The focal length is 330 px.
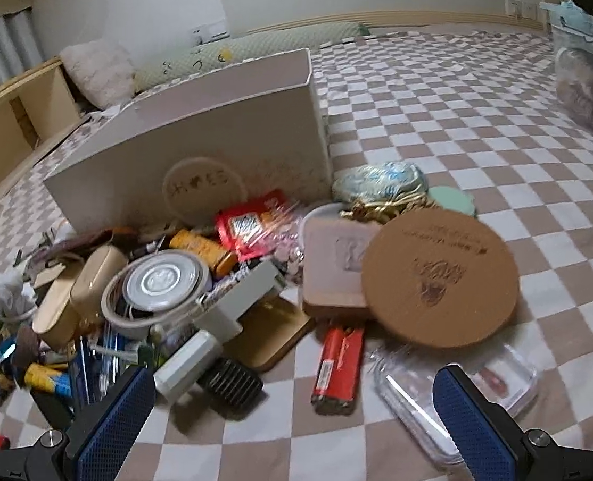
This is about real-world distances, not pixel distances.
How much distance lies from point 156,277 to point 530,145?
0.436 metres

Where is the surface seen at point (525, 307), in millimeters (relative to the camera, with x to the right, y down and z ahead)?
(150, 40, 173)

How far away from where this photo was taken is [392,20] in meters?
1.067

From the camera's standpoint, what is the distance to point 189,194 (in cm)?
29.8

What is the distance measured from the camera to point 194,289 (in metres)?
0.215

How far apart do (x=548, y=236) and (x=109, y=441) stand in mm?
305

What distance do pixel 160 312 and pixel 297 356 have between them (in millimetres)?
93

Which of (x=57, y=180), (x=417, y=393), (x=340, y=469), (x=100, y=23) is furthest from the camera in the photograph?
(x=100, y=23)

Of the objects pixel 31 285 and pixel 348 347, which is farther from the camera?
pixel 31 285

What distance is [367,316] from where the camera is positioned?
0.621 ft

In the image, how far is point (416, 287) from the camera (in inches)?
6.88

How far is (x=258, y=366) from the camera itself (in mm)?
186

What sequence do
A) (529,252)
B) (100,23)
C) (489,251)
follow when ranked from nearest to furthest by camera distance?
(489,251), (529,252), (100,23)

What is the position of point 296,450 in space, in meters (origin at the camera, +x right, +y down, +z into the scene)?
(0.000, 0.107, 0.142)

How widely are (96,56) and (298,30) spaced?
75.1 centimetres

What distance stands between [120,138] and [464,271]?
0.495 m

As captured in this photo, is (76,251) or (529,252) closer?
(529,252)

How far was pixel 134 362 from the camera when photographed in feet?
0.631

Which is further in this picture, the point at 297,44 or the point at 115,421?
the point at 297,44

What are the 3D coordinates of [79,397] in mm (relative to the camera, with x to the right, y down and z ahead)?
(-154, 106, 174)

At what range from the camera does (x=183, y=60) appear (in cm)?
108.0

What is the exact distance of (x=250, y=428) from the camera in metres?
0.158

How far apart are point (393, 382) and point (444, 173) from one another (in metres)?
0.231
